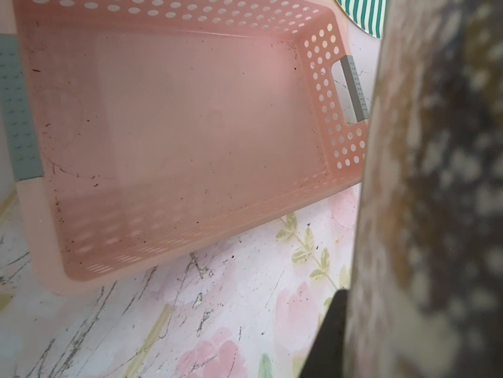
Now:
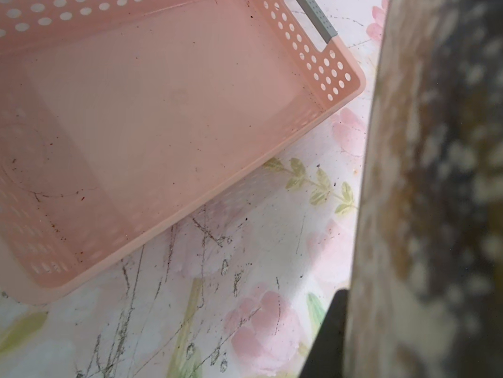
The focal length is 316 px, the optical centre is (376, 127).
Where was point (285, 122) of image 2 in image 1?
[294, 173]
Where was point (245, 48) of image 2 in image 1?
[282, 94]
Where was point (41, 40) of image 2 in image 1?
[119, 23]
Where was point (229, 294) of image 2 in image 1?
[192, 331]
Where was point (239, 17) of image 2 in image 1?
[285, 65]
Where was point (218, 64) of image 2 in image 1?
[256, 100]
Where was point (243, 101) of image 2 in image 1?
[266, 141]
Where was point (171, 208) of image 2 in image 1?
[171, 223]
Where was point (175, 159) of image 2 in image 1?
[191, 175]
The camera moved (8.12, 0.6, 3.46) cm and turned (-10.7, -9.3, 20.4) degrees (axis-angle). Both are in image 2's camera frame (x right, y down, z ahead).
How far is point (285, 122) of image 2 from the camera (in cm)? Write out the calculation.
Same point in image 1: (294, 173)
Lens distortion: small
Corrected for the turn = (294, 173) rotated by (10.7, 9.3, -20.4) degrees = (357, 130)
Parallax in x = 357 - 285 = 72 px
Pixels from centre = 357 - 376 = -19 px
Depth = (focal length * move right - pixels from centre * move ahead) / parallax = (316 * 8.12 - (-19) * 3.46) / 72 = (2565.92 - (-65.74)) / 72 = 2631.66 / 72 = 36.6 cm
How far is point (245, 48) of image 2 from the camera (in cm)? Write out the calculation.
Same point in image 1: (282, 94)
Lens distortion: small
Corrected for the turn = (282, 94) rotated by (10.7, 9.3, -20.4) degrees = (317, 62)
Parallax in x = 317 - 245 = 72 px
Pixels from centre = 317 - 376 = -59 px
Depth = (focal length * move right - pixels from centre * move ahead) / parallax = (316 * 8.12 - (-59) * 3.46) / 72 = (2565.92 - (-204.14)) / 72 = 2770.06 / 72 = 38.5 cm
